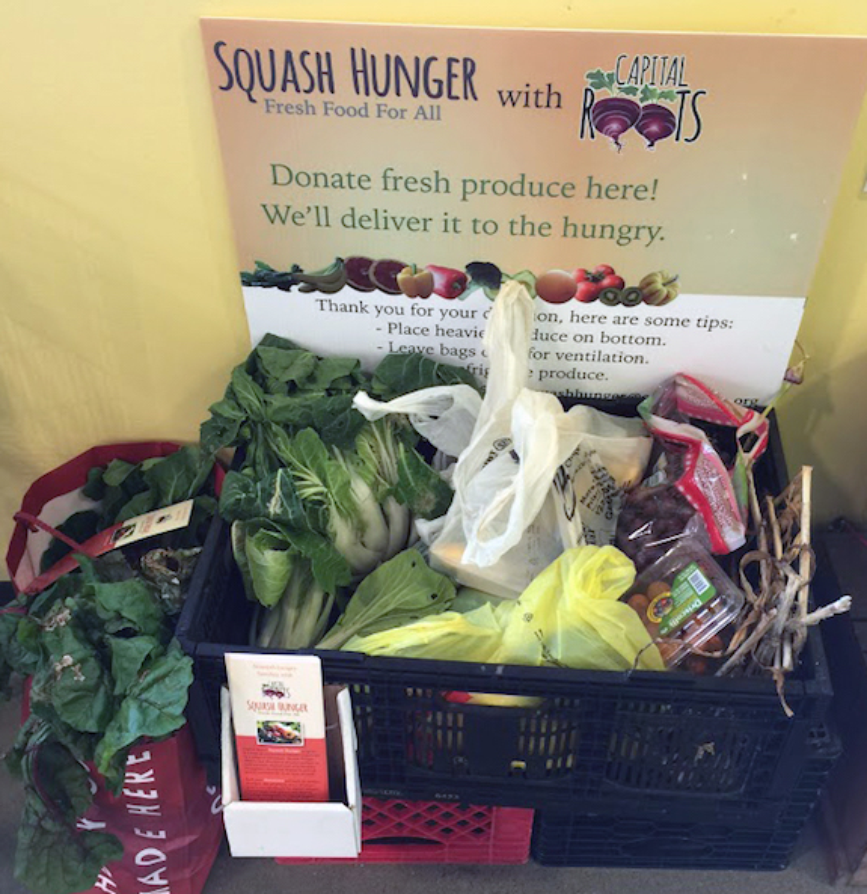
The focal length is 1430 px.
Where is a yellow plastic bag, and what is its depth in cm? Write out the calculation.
Location: (540, 621)
Edges: (347, 649), (631, 609)
Apparent size = √((631 − 347)² + (649 − 609)²) = 287 px
Physical size ≈ 27.2 cm
Distance = focal length × physical size / apparent size = 1430 × 27.2 / 287 = 135.5 cm
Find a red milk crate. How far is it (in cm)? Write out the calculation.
Location: (438, 834)
Edges: (278, 858), (531, 831)
Apparent size = √((531 − 278)² + (858 − 831)²) = 254 px
Physical size ≈ 27.3 cm
Distance = focal length × physical size / apparent size = 1430 × 27.3 / 254 = 153.7 cm
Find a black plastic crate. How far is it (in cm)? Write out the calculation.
Location: (543, 734)
Edges: (195, 676), (805, 748)
Apparent size = √((805 − 195)² + (748 − 676)²) = 614 px
Physical size ≈ 59.3 cm
Distance = focal length × physical size / apparent size = 1430 × 59.3 / 614 = 138.1 cm
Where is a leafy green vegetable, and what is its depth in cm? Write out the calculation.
Location: (318, 480)
Edges: (288, 646), (340, 359)
Apparent size = √((340 − 288)² + (646 − 359)²) = 292 px
Physical size ≈ 30.3 cm
Distance = focal length × physical size / apparent size = 1430 × 30.3 / 292 = 148.4 cm
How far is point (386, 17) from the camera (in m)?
1.330
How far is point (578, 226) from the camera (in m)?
1.432
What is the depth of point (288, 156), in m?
1.411
